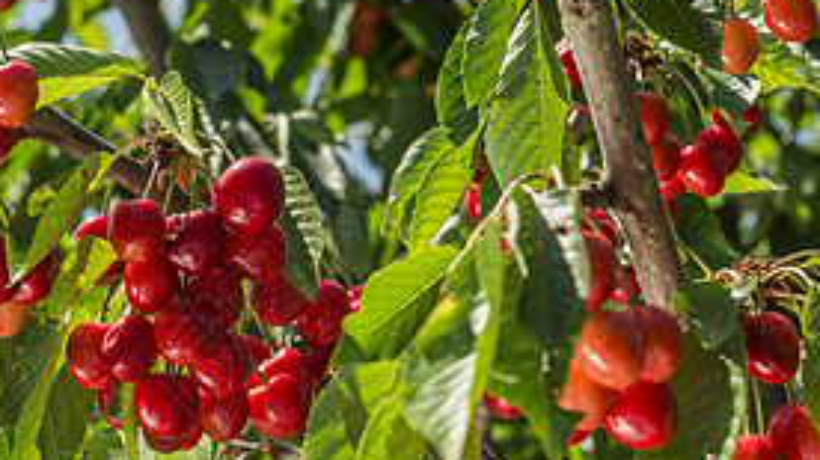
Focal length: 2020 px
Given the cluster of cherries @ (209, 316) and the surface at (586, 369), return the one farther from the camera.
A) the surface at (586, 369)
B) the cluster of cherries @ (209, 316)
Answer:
B
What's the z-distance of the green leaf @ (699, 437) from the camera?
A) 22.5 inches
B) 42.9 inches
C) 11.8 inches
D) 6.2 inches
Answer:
A
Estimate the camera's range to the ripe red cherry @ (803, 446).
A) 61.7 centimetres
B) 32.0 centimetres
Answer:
A
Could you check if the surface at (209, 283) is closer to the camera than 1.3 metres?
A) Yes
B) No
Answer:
A
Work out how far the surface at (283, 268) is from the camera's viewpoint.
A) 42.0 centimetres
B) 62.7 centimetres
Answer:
B
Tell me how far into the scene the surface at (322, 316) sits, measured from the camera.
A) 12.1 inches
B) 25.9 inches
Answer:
B
